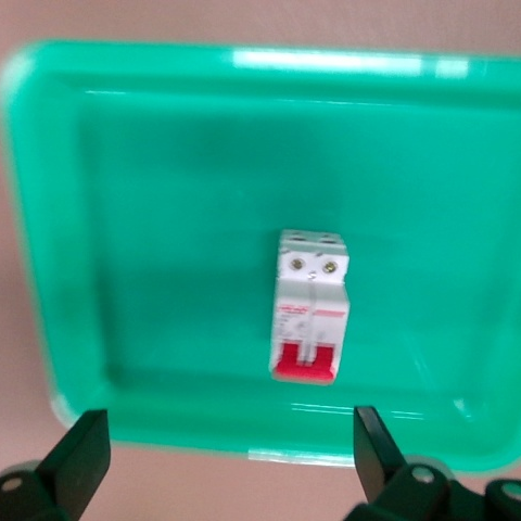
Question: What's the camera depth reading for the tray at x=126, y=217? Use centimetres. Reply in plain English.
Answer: From the viewpoint of this photo, the tray at x=126, y=217 is 26.9 cm away.

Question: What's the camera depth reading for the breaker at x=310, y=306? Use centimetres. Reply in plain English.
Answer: From the viewpoint of this photo, the breaker at x=310, y=306 is 21.4 cm away.

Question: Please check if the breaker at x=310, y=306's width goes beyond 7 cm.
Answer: nope

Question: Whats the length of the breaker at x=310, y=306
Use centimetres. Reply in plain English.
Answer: A ruler laid along the breaker at x=310, y=306 would read about 8.9 cm.

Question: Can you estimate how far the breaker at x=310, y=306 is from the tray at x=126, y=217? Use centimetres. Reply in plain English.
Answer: As the crow flies, the tray at x=126, y=217 to the breaker at x=310, y=306 is 13.4 cm.

